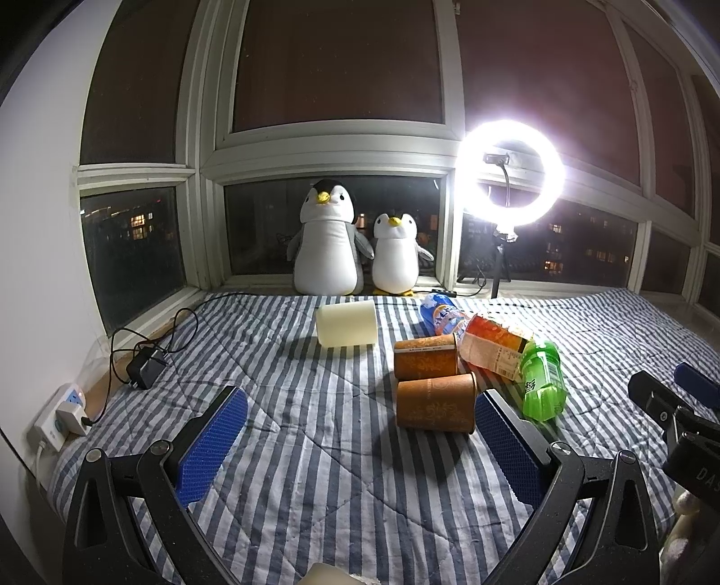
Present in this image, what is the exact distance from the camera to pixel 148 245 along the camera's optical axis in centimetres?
56.3

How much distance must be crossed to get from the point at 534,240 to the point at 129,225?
1.158 meters

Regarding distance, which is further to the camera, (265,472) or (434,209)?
(434,209)

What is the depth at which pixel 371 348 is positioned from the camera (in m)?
0.476

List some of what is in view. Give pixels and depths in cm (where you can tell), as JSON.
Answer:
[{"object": "blue-capped bottle", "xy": [439, 312], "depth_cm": 48.1}, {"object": "ring light", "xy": [510, 173]}, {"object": "green bottle", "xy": [542, 380], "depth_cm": 28.6}, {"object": "cream cup", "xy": [345, 322], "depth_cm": 45.5}, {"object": "orange-labelled bottle", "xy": [493, 343], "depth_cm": 36.9}]

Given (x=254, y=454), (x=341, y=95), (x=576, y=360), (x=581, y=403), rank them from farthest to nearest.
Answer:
(x=341, y=95) → (x=576, y=360) → (x=581, y=403) → (x=254, y=454)

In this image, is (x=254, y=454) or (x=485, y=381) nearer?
(x=254, y=454)

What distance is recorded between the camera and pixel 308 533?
18.0 centimetres

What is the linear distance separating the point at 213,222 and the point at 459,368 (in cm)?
77.5

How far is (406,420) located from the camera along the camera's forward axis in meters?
0.284

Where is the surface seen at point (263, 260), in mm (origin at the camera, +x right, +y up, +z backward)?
(-309, 142, -832)

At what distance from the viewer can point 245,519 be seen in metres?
0.183

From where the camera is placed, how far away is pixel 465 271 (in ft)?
2.583

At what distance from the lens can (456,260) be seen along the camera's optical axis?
761 millimetres

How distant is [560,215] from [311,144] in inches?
31.75

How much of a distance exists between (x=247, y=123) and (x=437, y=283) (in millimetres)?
746

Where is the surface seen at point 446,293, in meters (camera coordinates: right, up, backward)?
(0.235, 0.033, -0.737)

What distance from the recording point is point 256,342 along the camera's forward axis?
0.483 m
